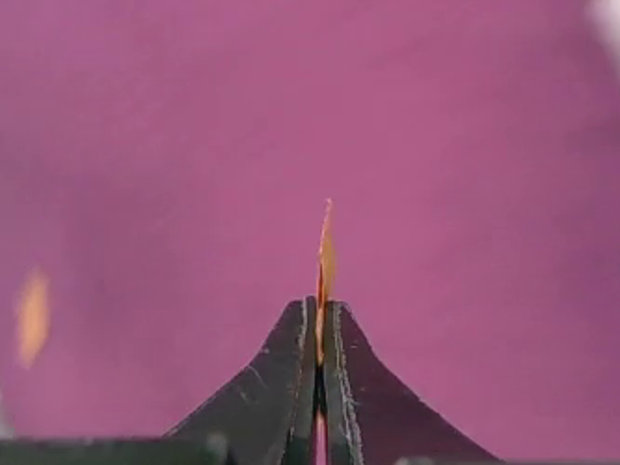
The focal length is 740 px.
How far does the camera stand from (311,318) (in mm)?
131

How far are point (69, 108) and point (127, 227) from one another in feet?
0.252

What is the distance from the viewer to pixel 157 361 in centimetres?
41.7

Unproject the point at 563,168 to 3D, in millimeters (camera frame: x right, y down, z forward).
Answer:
(77, -20, 221)

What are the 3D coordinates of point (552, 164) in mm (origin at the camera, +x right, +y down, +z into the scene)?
(75, -21, 224)

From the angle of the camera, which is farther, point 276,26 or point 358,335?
point 276,26

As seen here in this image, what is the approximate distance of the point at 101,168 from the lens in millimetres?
406

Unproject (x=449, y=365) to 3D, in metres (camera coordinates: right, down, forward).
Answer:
(0.052, 0.049, 0.271)

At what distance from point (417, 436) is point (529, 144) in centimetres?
16.4

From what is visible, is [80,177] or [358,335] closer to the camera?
[358,335]

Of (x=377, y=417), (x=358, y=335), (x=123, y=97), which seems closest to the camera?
(x=377, y=417)

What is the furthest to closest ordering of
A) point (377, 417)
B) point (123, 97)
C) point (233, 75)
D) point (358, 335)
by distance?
1. point (123, 97)
2. point (233, 75)
3. point (358, 335)
4. point (377, 417)

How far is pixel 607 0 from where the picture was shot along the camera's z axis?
0.659 feet

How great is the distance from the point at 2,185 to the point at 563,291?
0.398 m

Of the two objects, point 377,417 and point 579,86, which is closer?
point 377,417

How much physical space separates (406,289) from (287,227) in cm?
6.4

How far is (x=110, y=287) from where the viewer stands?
432 mm

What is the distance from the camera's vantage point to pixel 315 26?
0.902 feet

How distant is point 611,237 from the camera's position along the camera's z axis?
8.52 inches

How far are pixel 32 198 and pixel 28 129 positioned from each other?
0.154 feet

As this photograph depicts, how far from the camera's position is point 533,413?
25.1 centimetres

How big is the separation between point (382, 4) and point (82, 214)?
0.251 metres

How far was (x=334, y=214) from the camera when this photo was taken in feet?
0.961
